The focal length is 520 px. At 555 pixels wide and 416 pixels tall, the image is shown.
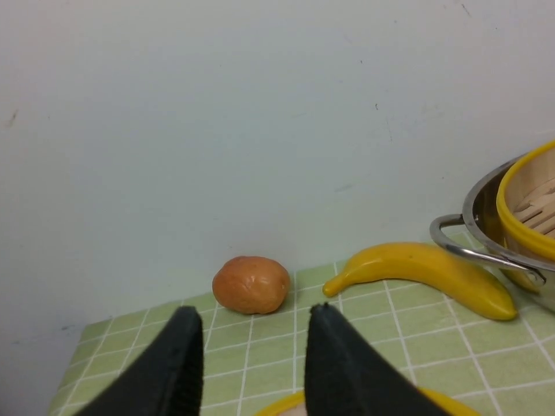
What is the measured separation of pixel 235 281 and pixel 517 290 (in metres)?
0.229

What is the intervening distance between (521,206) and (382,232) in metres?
0.124

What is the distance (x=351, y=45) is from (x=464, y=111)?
0.375 feet

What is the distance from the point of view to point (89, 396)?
44.5 cm

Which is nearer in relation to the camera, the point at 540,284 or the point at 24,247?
the point at 540,284

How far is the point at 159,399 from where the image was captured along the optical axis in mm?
76

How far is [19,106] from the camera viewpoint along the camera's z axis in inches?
17.99

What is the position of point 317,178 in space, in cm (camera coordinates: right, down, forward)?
(3.7, -2.7, 48.9)

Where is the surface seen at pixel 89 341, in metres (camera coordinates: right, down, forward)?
(-0.193, 0.138, 0.526)

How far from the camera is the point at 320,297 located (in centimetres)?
48.3

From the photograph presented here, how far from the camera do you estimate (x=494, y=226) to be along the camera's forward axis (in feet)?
1.395

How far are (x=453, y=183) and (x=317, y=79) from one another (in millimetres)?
159

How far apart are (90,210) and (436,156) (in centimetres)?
32.9

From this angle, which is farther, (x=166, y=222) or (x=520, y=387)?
(x=166, y=222)

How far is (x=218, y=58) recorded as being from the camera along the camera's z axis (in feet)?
1.448

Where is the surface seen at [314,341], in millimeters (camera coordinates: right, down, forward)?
(7, 27, 105)

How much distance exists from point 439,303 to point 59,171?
35.7 centimetres

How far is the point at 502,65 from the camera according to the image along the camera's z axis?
0.449m

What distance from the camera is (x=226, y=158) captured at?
1.573ft

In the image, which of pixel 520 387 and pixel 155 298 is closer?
pixel 520 387

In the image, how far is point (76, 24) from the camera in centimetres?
42.9
